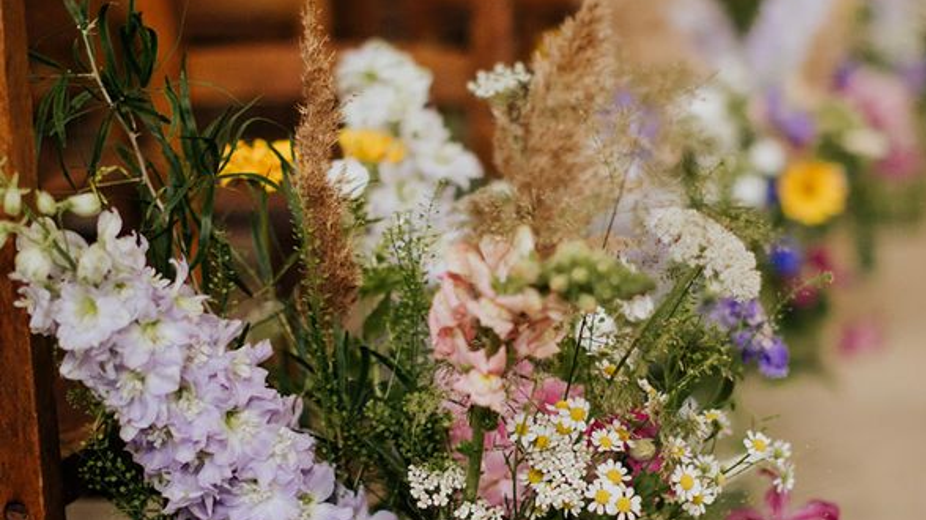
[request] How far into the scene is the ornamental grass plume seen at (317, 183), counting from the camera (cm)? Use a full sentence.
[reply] Relative to the camera, the ornamental grass plume seen at (317, 183) sits at a depth of 109.8 centimeters.
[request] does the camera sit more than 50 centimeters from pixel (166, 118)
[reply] yes
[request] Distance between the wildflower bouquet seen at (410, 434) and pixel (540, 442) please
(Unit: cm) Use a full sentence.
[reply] The straight-line distance between the wildflower bouquet seen at (410, 434) and pixel (540, 442) is 7.2 centimeters.
